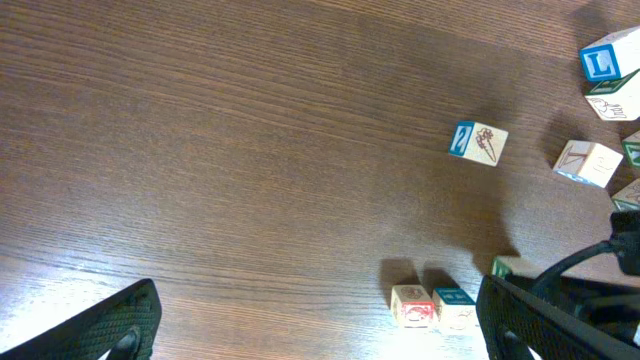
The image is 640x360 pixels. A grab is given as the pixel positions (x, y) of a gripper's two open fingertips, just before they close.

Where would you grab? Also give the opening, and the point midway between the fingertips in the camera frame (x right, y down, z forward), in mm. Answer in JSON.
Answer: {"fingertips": [[556, 193], [596, 129]], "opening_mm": 66, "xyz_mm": [236, -18, 296]}

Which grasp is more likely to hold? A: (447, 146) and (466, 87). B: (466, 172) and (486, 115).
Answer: B

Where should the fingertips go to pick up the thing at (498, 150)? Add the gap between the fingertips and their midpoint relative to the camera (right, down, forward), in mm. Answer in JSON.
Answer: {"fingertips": [[458, 168], [484, 117]], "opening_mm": 50, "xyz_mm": [134, -34, 287]}

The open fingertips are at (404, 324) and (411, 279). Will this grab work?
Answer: Yes

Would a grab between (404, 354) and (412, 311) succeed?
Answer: No

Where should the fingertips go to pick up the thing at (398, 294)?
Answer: [[407, 336], [408, 266]]

